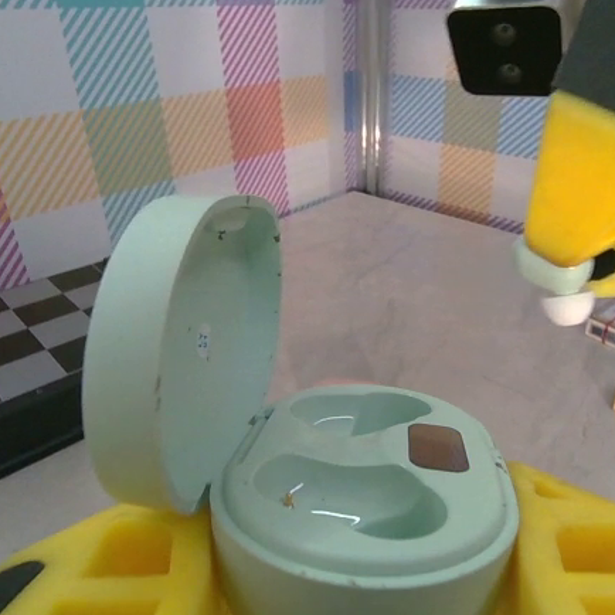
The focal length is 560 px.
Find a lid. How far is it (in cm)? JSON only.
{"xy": [182, 336], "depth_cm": 7.1}
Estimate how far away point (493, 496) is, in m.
0.07
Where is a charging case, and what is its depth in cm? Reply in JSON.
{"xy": [362, 502], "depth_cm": 6.9}
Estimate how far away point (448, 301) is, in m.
0.54
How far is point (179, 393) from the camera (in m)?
0.07
